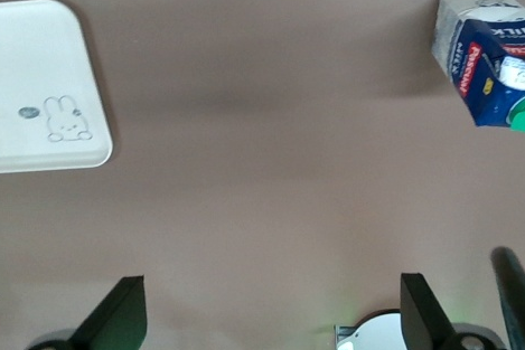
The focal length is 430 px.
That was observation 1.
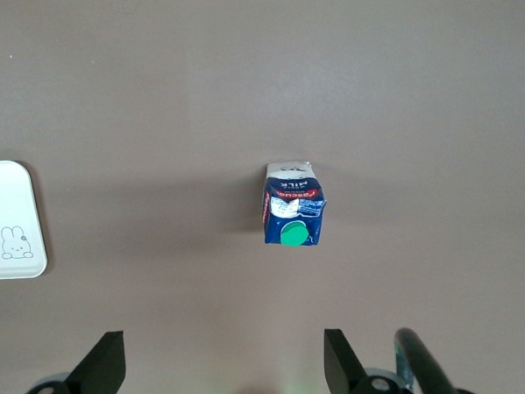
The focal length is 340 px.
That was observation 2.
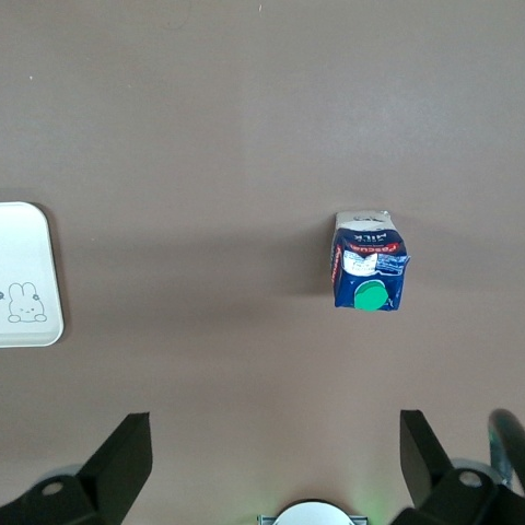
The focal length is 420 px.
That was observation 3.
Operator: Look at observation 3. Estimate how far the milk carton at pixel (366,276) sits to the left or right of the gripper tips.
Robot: Seen from the wrist camera, the milk carton at pixel (366,276) is offset from the fingertips by 7.5 cm right.
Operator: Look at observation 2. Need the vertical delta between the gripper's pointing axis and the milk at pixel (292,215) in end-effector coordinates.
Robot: In the tool frame, the up-or-down offset from the tool line to the milk at pixel (292,215) is 2.8 cm up.
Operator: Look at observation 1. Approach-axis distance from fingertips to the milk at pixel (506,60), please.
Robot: The forward offset of the milk at pixel (506,60) from the gripper's fingertips along the tool axis is 15.9 cm.
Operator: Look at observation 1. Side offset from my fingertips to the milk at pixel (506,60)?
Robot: The lateral shift required before the jaws line up with the milk at pixel (506,60) is 16.1 cm right.
